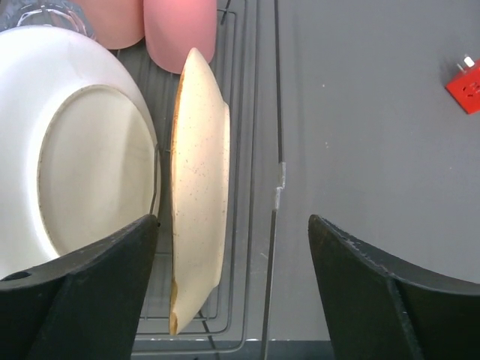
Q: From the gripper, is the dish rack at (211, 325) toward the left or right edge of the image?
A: left
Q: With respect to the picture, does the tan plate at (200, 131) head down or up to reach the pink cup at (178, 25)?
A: up
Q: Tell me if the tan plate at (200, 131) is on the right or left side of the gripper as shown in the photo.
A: left
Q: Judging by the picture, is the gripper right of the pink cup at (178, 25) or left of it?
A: right
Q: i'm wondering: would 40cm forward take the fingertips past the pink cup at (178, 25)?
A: yes
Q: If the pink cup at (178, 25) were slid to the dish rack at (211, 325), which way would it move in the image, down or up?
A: down
